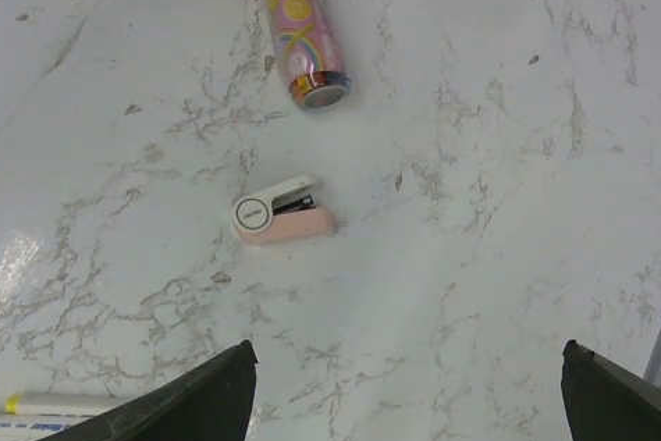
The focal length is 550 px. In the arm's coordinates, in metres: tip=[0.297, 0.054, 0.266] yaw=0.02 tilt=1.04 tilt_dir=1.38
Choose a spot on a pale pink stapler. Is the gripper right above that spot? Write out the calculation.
Pale pink stapler: pixel (274, 213)
Spot straight below the gripper: (291, 359)
Gap right in the picture ~ -0.017 m
Gap up in the picture ~ 0.098 m
Picture right, in the arm's axes = (cos(yaw), sin(yaw)) = (cos(0.02), sin(0.02)) = (1.000, 0.020)
Picture up, in the arm's axes = (-sin(yaw), cos(yaw)) = (-0.020, 1.000)
Move = gap right * picture right + gap up * picture up = -0.017 * (1.000, 0.020) + 0.098 * (-0.020, 1.000) = (-0.019, 0.098) m
New position = tip + move = (0.297, 0.054) + (-0.019, 0.098) = (0.278, 0.152) m
Distance to move = sqrt((-0.019)**2 + 0.098**2) = 0.100 m
Lined up (within 0.02 m)? 0.100 >= 0.02, so no
